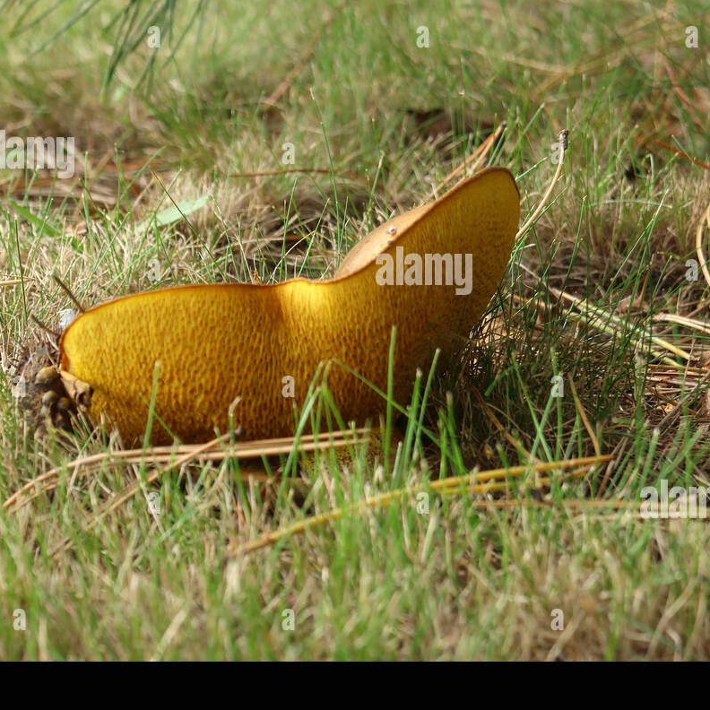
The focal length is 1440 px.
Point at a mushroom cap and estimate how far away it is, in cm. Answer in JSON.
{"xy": [297, 329], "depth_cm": 29.9}
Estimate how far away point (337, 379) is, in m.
0.31
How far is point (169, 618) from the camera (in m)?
0.28
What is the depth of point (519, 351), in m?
0.36
